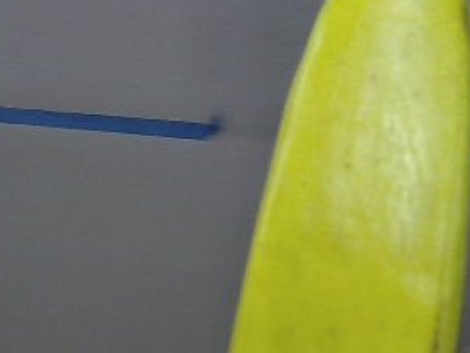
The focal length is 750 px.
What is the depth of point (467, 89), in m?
0.15
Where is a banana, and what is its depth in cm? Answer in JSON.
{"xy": [343, 344], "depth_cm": 13.1}
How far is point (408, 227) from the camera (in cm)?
13.3
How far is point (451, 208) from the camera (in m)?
0.14
